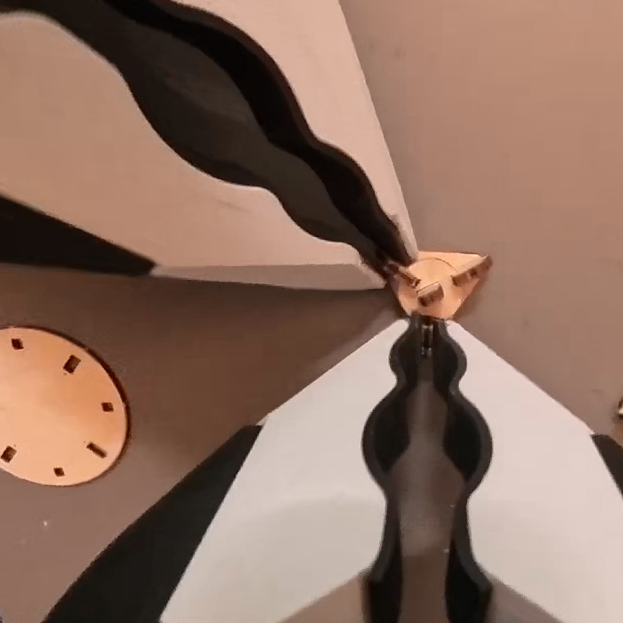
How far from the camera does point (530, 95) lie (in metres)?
0.14

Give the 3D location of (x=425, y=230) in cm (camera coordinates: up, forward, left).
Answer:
(2.2, 15.4, -3.3)

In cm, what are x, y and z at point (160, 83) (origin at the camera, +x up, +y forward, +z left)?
(5.7, 16.1, 3.5)

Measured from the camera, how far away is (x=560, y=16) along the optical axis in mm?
134

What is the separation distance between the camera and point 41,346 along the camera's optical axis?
0.18m

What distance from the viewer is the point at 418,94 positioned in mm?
146

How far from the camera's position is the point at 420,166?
0.15m

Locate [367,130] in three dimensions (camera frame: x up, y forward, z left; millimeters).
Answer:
(37, 120, -13)

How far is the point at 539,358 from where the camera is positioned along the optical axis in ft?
0.51

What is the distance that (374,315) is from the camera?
0.16 metres

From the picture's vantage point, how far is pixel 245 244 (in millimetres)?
115

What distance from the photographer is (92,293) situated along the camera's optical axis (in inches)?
7.07

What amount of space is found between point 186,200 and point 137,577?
62mm
